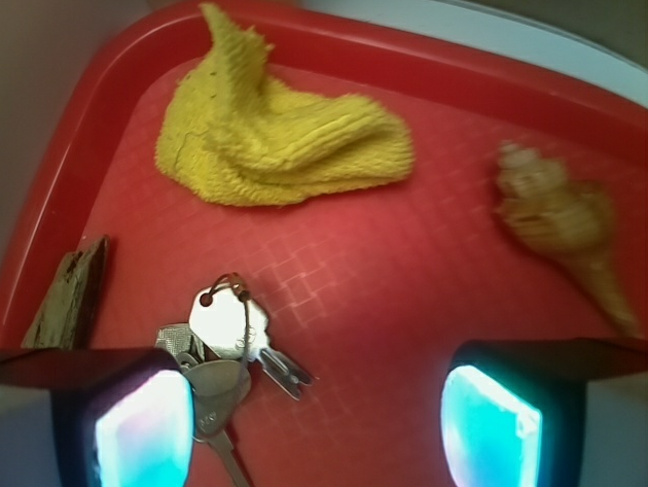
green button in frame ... No
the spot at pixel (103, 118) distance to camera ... 13.4 centimetres
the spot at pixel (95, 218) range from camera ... 13.5 centimetres
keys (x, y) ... (228, 354)
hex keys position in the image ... Not found
